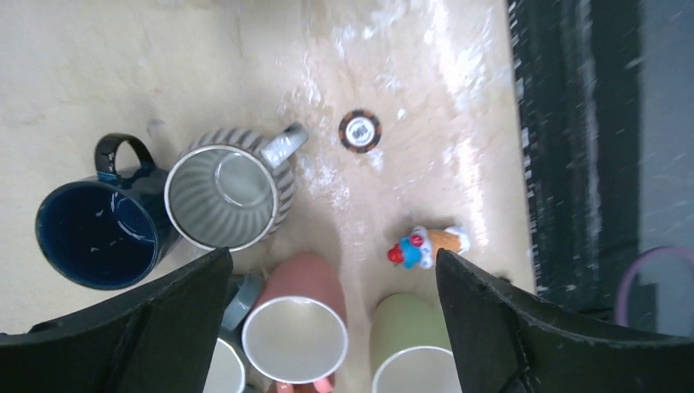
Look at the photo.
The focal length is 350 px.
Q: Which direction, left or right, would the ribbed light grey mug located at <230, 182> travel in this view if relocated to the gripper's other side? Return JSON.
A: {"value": "right"}
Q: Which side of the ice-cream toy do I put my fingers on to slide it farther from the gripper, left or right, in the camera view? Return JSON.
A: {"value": "left"}
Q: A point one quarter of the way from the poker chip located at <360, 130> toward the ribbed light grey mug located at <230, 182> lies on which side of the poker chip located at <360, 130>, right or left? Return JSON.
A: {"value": "left"}
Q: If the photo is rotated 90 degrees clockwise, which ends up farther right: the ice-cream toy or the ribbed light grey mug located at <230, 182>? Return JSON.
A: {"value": "the ribbed light grey mug"}
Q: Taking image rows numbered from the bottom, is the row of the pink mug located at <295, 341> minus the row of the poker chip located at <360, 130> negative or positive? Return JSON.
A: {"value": "negative"}
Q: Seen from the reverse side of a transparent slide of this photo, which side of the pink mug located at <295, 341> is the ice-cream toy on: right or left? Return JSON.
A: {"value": "left"}
